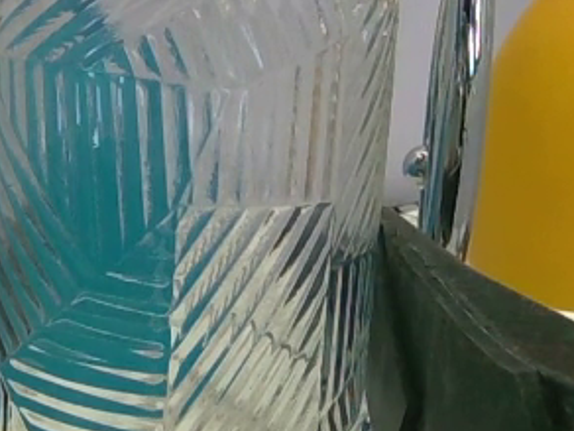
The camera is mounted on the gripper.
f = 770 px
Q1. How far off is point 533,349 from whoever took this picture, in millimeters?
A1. I'd estimate 86 mm.

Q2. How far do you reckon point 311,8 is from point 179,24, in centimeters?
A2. Approximately 1.7 cm.

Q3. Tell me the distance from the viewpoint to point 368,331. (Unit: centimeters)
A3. That's 12.6 cm.

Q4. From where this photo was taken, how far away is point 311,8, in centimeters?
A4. Its depth is about 9.6 cm.

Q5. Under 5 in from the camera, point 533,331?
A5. yes

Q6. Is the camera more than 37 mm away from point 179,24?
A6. yes

